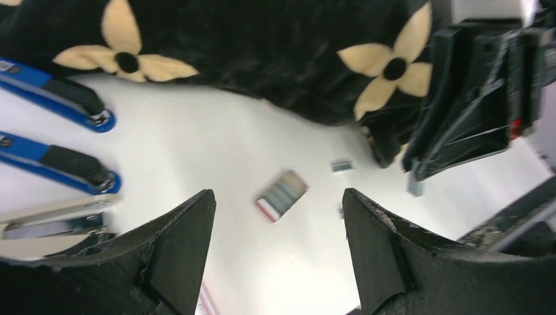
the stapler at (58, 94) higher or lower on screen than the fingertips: Higher
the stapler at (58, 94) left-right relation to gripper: Left
